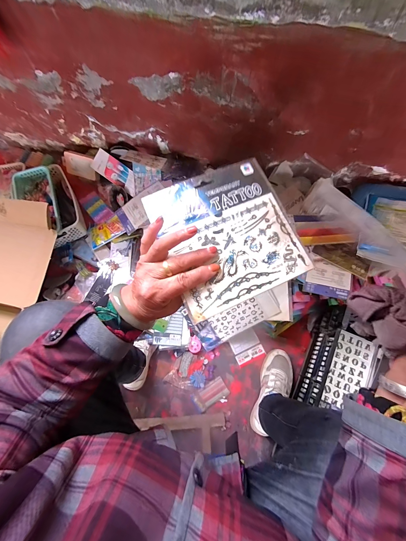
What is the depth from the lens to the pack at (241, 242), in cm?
28.9
